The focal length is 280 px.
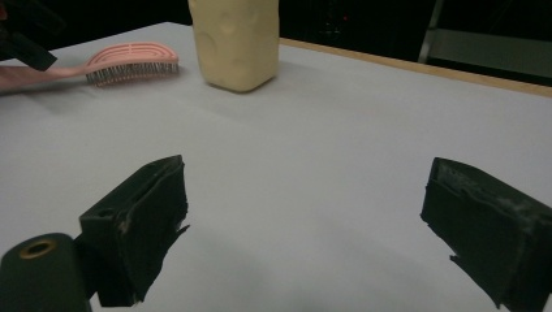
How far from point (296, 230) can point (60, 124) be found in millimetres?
277

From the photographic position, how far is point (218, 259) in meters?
0.17

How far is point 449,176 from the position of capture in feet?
0.26

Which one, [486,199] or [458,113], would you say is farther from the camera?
[458,113]

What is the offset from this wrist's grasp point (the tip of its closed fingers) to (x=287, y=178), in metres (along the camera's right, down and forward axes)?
(0.001, 0.009, 0.110)

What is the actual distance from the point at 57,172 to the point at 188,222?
134 mm

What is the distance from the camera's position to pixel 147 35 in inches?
21.84

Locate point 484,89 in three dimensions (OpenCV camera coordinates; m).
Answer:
(0.255, -0.082, 0.340)

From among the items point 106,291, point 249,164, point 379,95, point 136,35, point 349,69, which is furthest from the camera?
point 136,35

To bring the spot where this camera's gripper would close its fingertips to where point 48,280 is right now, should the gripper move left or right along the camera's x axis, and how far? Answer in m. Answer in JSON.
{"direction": "left", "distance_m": 0.050}

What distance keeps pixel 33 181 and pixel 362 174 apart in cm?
26.4

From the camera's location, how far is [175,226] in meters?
0.09

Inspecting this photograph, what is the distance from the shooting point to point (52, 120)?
0.987 ft

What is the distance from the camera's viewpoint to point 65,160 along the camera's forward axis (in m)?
0.24

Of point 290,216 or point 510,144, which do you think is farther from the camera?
point 510,144

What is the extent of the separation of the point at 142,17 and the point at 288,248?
139.6 cm

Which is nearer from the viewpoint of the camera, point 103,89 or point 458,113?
point 458,113

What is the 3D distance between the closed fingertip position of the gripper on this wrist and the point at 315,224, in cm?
8.5

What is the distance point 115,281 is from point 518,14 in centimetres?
183.3

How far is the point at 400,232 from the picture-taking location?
181mm

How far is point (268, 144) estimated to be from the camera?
25.9 centimetres

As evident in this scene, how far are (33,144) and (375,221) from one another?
310 mm

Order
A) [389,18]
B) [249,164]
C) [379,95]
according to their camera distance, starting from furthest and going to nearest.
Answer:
[389,18], [379,95], [249,164]

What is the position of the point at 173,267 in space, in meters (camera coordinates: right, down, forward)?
(-0.059, 0.065, 0.165)

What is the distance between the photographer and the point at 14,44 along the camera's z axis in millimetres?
300

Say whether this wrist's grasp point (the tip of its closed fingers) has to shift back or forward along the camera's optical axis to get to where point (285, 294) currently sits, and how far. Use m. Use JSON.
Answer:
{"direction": "forward", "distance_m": 0.039}

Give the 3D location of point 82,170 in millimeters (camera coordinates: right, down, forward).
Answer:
(-160, 12, 234)
